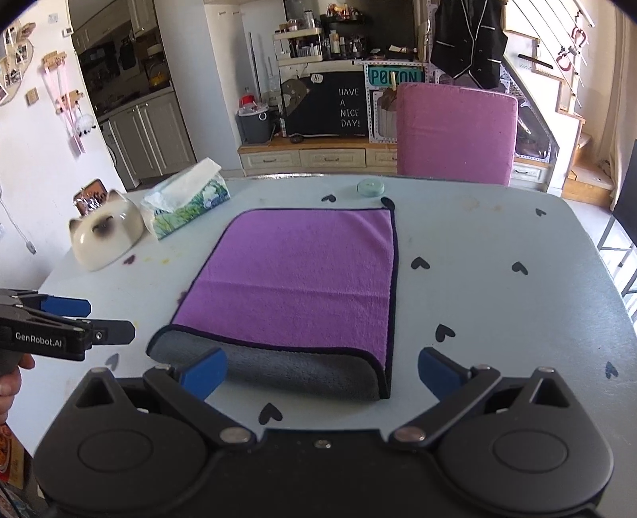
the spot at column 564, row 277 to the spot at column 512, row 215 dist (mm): 161
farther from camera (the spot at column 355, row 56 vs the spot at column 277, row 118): spot at column 277, row 118
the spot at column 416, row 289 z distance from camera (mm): 371
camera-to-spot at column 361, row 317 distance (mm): 347
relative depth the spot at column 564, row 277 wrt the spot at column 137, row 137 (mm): -1766
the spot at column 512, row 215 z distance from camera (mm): 456
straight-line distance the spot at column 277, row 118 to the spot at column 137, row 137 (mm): 1352
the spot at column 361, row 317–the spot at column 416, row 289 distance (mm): 84
